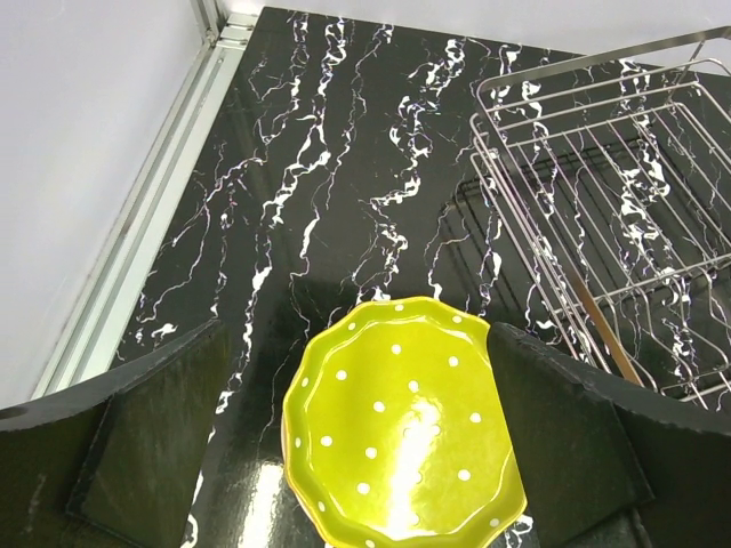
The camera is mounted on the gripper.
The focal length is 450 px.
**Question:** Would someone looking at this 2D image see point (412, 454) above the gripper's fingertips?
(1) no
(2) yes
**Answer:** (1) no

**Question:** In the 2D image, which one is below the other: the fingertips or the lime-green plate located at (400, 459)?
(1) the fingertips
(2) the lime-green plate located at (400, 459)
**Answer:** (2) the lime-green plate located at (400, 459)

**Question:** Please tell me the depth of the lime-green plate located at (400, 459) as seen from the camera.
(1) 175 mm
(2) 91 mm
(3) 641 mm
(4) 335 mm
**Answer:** (4) 335 mm

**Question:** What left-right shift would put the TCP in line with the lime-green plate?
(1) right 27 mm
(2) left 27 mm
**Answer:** (1) right 27 mm

